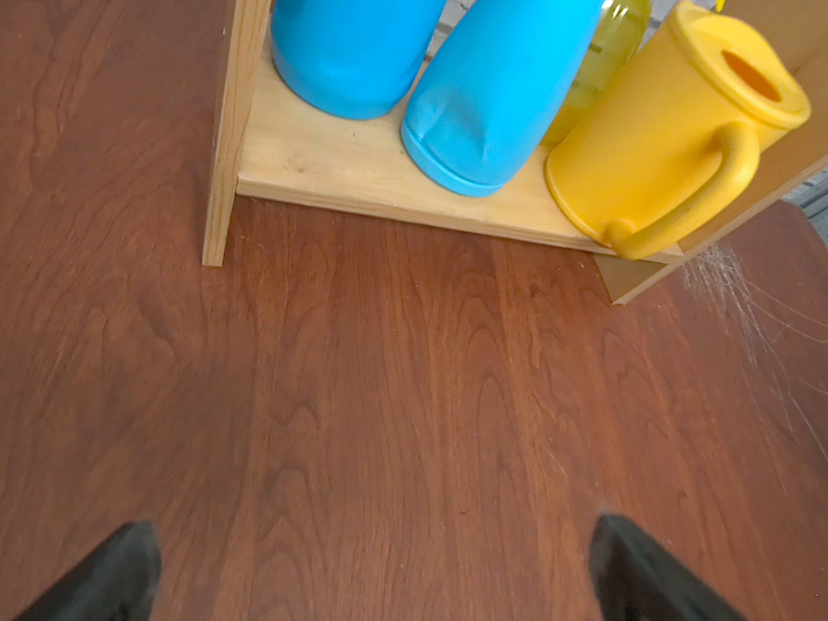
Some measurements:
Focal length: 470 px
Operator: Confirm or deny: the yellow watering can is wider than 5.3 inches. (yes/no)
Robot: no
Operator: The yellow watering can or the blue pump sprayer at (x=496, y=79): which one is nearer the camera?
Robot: the blue pump sprayer
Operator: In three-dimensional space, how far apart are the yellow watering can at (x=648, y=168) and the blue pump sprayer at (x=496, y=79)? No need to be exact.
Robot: about 5 inches
